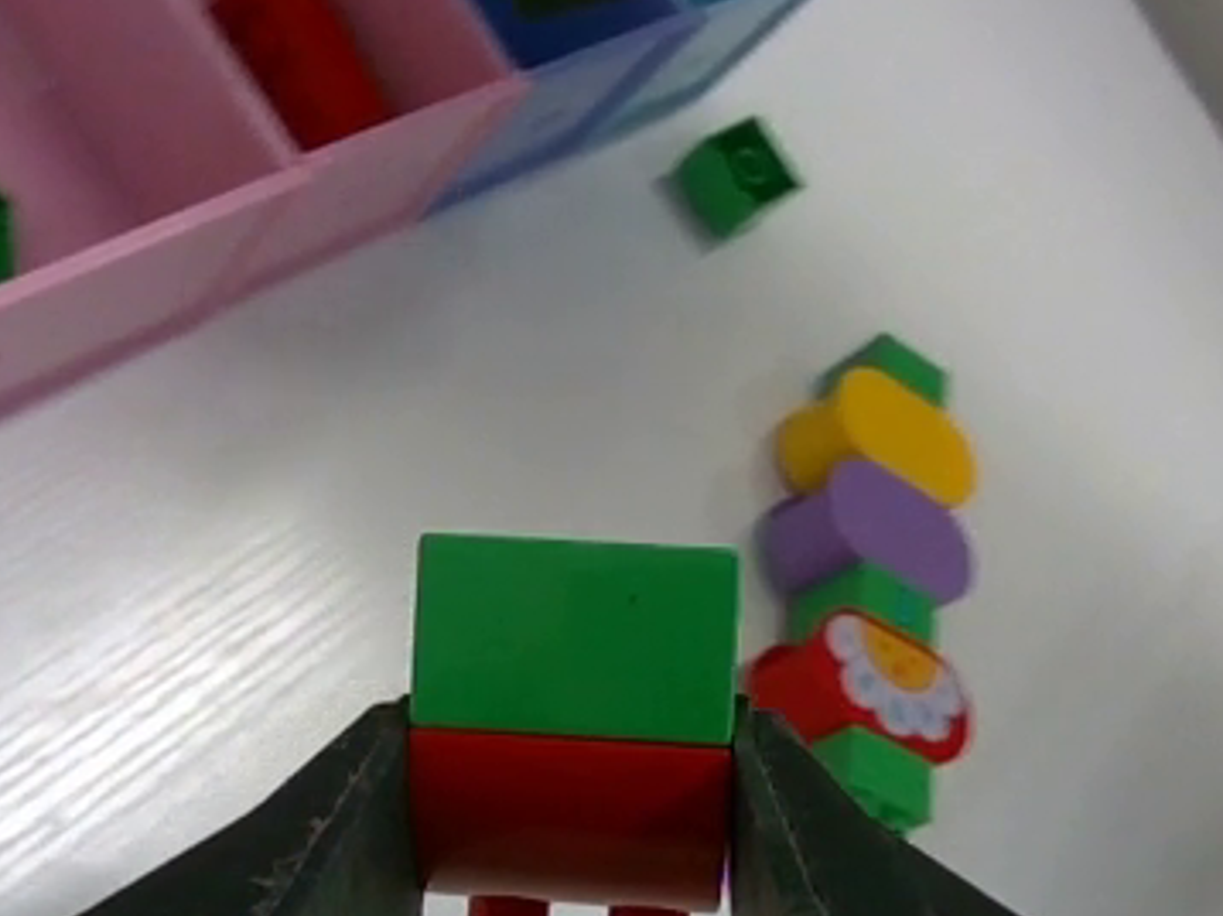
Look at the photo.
### Guess how far the green brick at (548, 637) is from the lens.
13.2 cm

### Can I get the width of the green brick at (548, 637)?
1.9 cm

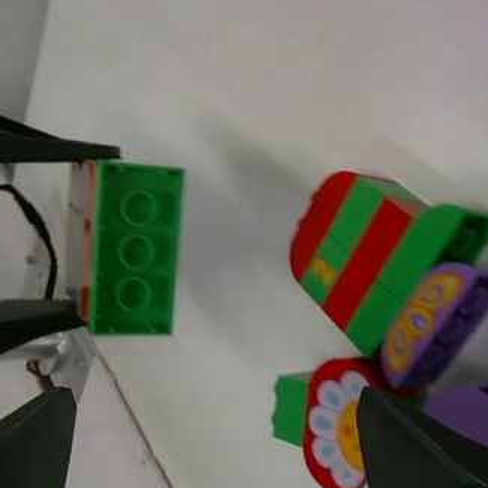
### Guess how far the green brick at (136, 196) is from the lens.
21.2 cm

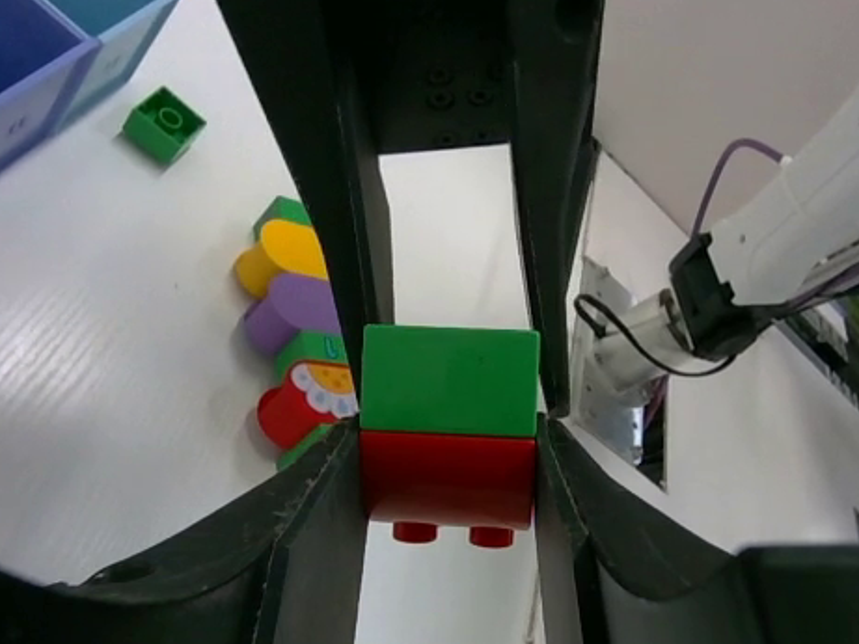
### Guess how far the green brick at (431, 380) is from the lens.
13.2 cm

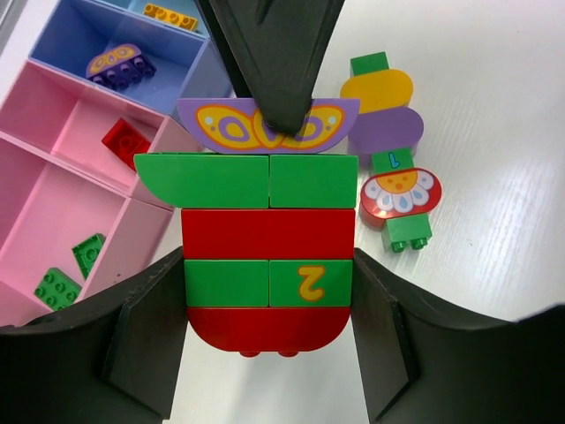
### Guess how far the narrow pink bin at (56, 115) is from the lens.
37.0 cm

